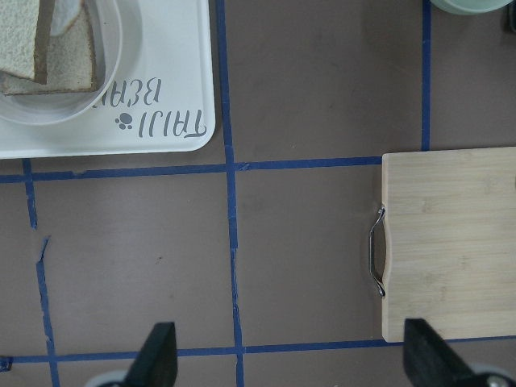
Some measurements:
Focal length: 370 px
Operator: how far forward along the gripper's pointing direction is the bread @ 26,20 relative to the finger tips
I need it in m. A rough figure will do.
Robot: Roughly 0.24m
Operator: How long is a straight line from the fingertips to the plate @ 51,109? I need it in m. A rough figure will do.
Robot: Roughly 0.42m
Operator: quick check: the bread @ 26,20 left or right of the tool tip
Robot: Left
Operator: Give the vertical distance between the gripper's pointing direction and the bread @ 26,20 in the hand-mounted camera view. I need it in m. A rough figure will do.
Robot: Up by 0.21m
